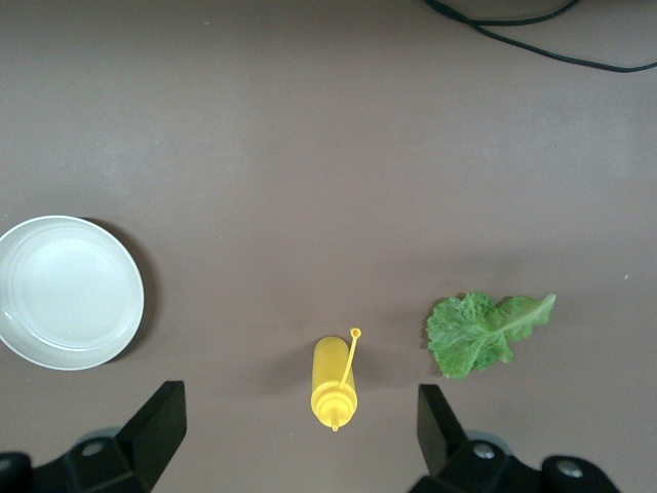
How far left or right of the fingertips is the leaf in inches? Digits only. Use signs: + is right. 7.8
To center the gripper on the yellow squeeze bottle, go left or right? right
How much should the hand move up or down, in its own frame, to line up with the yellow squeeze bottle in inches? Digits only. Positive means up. -4.7
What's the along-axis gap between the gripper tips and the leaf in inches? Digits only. 13.9
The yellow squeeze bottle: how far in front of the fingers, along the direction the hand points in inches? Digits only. 8.7
